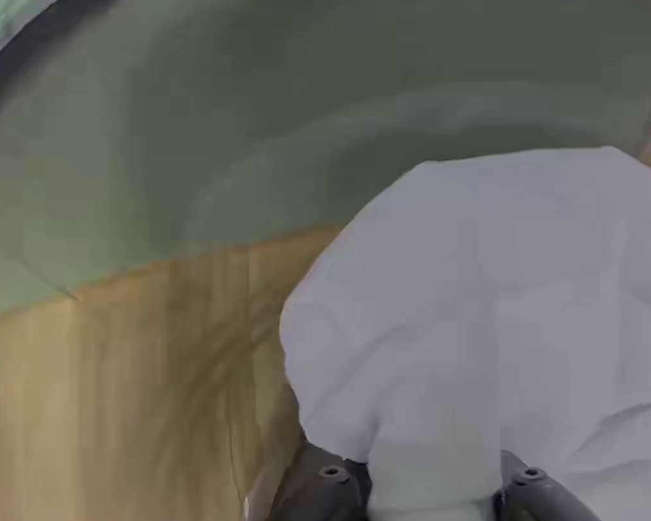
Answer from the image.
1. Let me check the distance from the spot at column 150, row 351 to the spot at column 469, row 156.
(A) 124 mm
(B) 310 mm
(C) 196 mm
C
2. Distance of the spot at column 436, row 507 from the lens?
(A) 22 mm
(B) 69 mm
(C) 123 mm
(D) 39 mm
B
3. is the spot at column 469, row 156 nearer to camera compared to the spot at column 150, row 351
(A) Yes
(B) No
A
